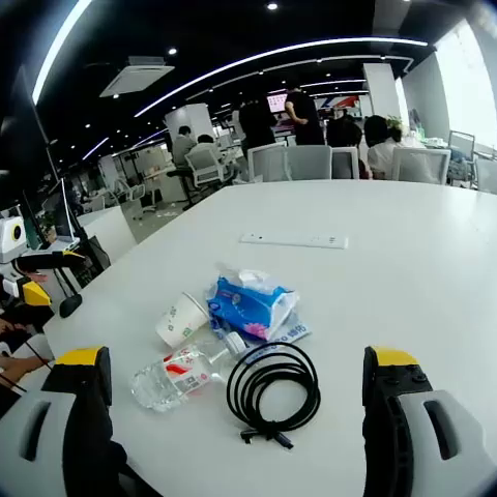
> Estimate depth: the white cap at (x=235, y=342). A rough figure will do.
12 inches.
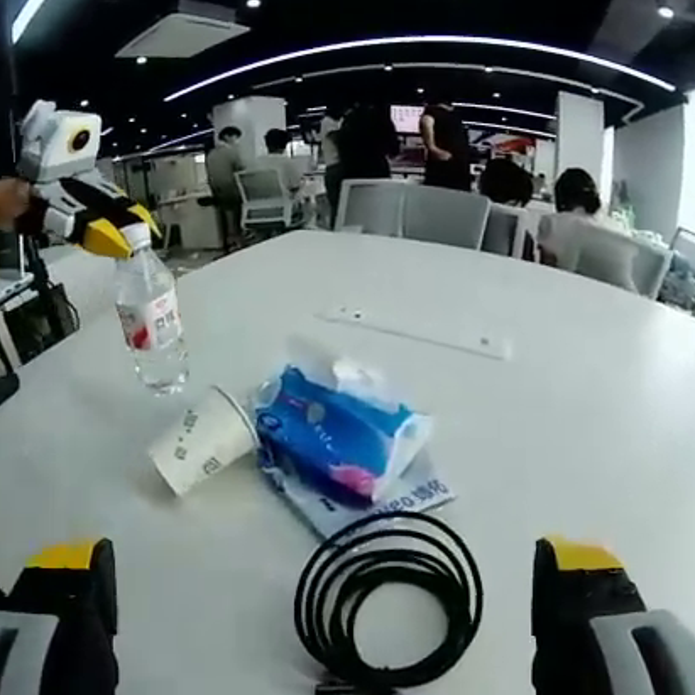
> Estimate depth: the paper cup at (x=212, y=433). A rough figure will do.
11 inches.
